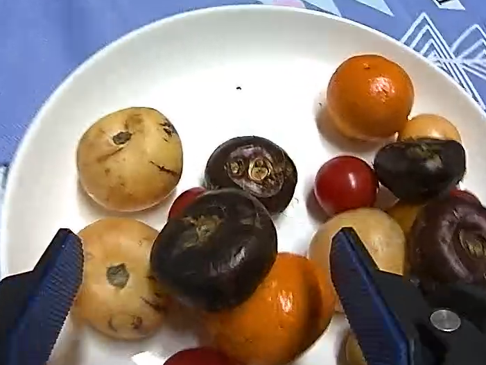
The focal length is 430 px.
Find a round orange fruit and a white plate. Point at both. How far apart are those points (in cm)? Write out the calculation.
Round orange fruit: pixel (369, 98), depth ≈ 20.0 cm
White plate: pixel (234, 69), depth ≈ 24.8 cm
Gap across the image ≈ 6.7 cm
Depth gap = 24.8 − 20.0 = 4.8 cm
Straight-line distance = √(gap across the image² + depth gap²) = √(6.7² + 4.8²) = 8.2 cm
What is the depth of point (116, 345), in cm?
15.3
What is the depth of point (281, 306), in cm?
13.0
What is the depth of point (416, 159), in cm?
15.8
